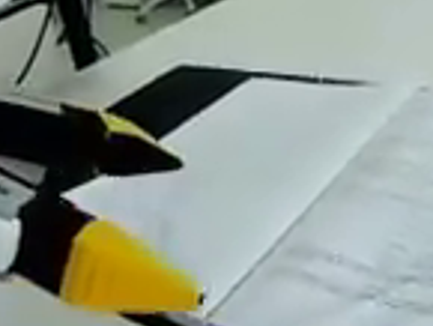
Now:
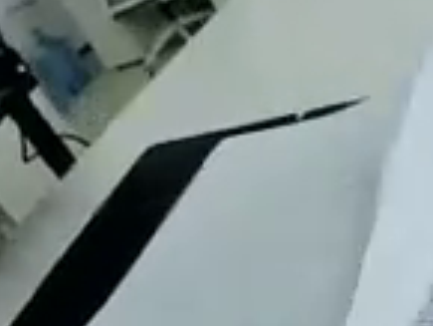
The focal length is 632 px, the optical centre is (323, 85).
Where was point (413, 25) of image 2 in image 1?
[423, 51]
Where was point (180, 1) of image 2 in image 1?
out of view
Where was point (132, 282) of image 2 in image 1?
hidden
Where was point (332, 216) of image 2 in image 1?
[329, 159]
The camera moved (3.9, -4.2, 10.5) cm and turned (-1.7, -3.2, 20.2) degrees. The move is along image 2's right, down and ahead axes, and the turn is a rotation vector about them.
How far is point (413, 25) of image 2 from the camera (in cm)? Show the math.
Same point in image 1: (423, 51)
Lens distortion: small
Without the rotation = (423, 51) rotated by (1.7, 3.2, -20.2) degrees = (438, -7)
Disparity in y = -7 - 25 = -32 px
Pixels from centre = -7 - 85 = -92 px
Depth = (focal length * move down - pixels from centre * move ahead) / disparity = (632 * (-4.2) - (-92) * 10.5) / (-32) = (-2654.4 - (-966)) / (-32) = -1688.4 / (-32) = 52.8 cm
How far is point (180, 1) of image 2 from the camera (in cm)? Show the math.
Same point in image 1: out of view, so can't triangulate
Estimated depth ≈ 330.9 cm
